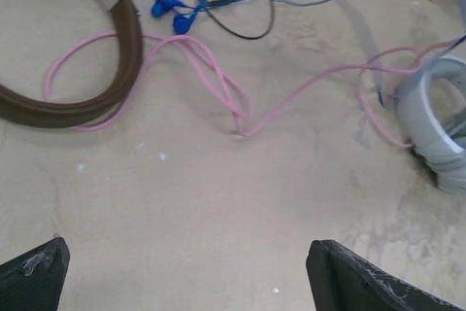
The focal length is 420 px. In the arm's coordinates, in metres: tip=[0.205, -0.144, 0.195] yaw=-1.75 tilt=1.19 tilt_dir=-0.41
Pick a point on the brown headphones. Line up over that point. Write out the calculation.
Brown headphones: pixel (33, 113)
Spot straight below the gripper: (77, 277)
Offset right in the picture ≈ -0.048 m
Offset up in the picture ≈ 0.107 m
Picture right, in the arm's axes = (cos(yaw), sin(yaw)) = (cos(-1.75), sin(-1.75)) = (-0.178, -0.984)
Picture up, in the arm's axes = (-sin(yaw), cos(yaw)) = (0.984, -0.178)
Move = offset right * picture right + offset up * picture up = -0.048 * (-0.178, -0.984) + 0.107 * (0.984, -0.178) = (0.114, 0.028) m
New position = tip + move = (0.205, -0.144) + (0.114, 0.028) = (0.319, -0.116) m
Distance to move = sqrt(0.114^2 + 0.028^2) = 0.117 m
Lined up before moving (within 0.02 m)? 0.117 >= 0.02, so no
